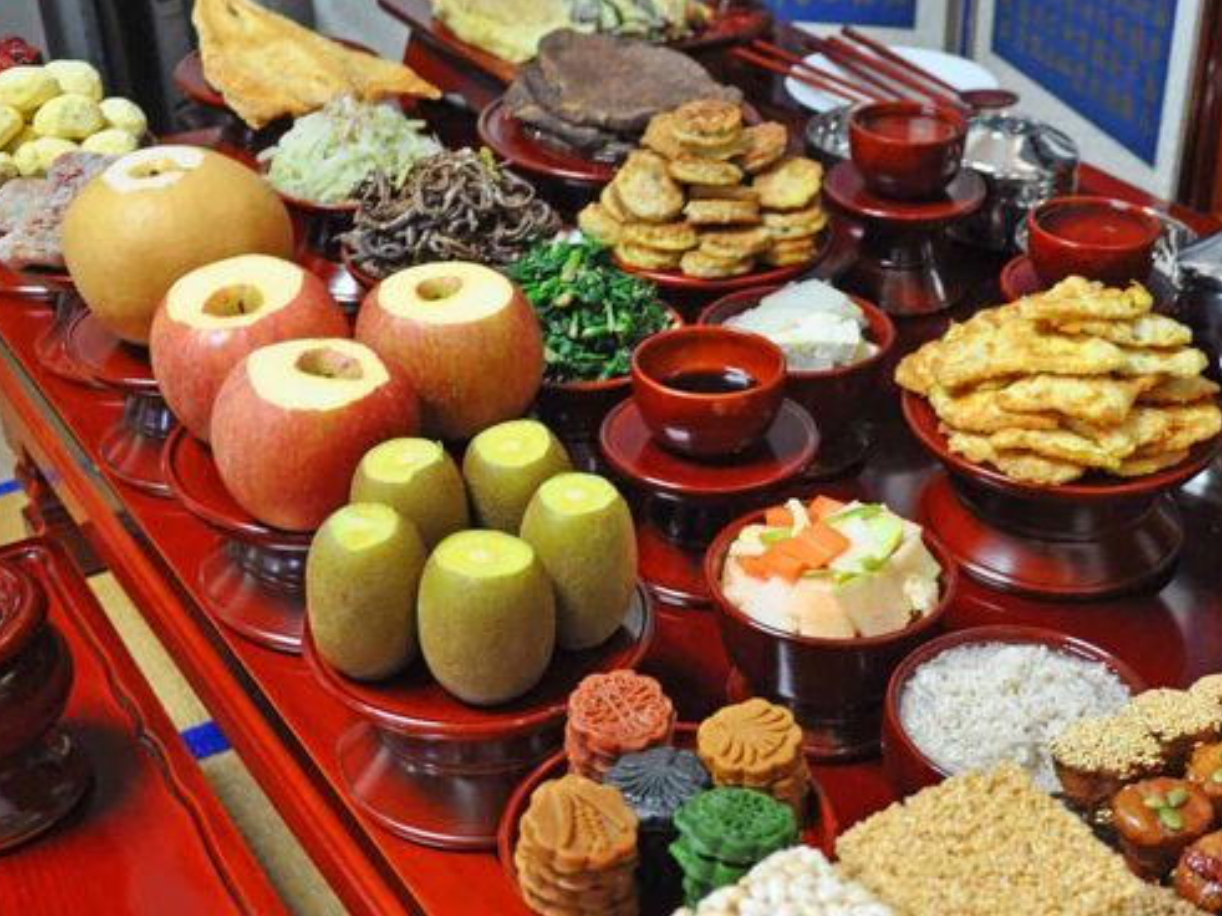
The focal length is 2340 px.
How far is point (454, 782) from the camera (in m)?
0.89
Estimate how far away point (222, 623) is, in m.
0.99
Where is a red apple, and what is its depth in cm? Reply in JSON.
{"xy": [304, 426], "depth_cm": 93.6}
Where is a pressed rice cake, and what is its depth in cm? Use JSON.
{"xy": [986, 872], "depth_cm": 77.4}
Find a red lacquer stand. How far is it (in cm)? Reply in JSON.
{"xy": [459, 740], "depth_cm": 86.4}
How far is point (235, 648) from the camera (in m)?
0.98
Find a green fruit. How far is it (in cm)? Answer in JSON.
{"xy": [364, 591], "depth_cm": 85.6}
